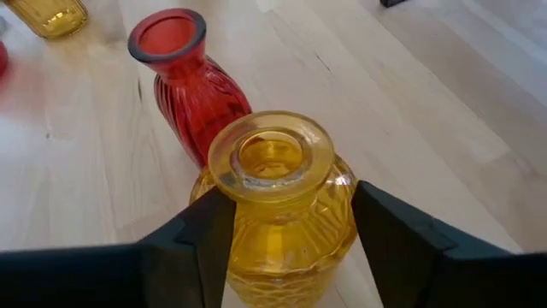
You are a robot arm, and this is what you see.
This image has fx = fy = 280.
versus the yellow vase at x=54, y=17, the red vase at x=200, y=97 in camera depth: closer
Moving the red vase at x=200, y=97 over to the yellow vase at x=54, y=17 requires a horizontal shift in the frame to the left.
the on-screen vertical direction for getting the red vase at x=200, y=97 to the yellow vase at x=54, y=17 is up
